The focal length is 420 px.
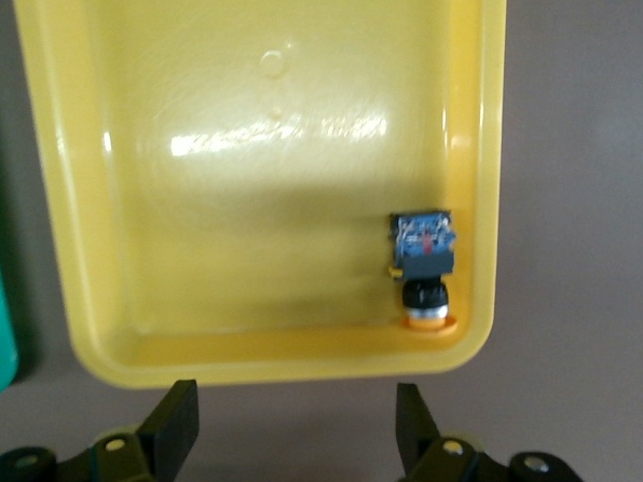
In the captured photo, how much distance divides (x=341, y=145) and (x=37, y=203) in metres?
0.199

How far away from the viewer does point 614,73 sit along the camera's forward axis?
0.267m

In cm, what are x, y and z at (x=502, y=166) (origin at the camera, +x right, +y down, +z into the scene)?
(12.0, -4.9, 27.5)

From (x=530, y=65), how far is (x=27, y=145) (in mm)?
322

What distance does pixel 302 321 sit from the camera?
289 millimetres

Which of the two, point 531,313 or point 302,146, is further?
point 531,313

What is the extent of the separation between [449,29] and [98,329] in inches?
11.32

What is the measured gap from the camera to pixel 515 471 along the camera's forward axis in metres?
0.098

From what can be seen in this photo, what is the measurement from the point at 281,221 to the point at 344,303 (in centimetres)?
7.1

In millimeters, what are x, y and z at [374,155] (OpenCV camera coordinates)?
(35, -55, 270)

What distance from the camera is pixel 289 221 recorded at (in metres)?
0.276

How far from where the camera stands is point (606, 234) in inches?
11.25

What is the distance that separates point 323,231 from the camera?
27.8 cm

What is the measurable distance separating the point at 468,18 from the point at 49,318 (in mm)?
330

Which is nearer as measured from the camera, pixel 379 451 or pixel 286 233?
pixel 286 233

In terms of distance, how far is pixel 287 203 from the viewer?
27.4 cm

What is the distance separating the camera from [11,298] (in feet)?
0.917

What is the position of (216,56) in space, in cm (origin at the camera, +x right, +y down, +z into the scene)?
(-6.4, -11.3, 25.7)

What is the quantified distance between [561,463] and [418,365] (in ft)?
0.574

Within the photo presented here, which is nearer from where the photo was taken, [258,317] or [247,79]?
[247,79]

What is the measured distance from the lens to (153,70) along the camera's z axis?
0.844 ft
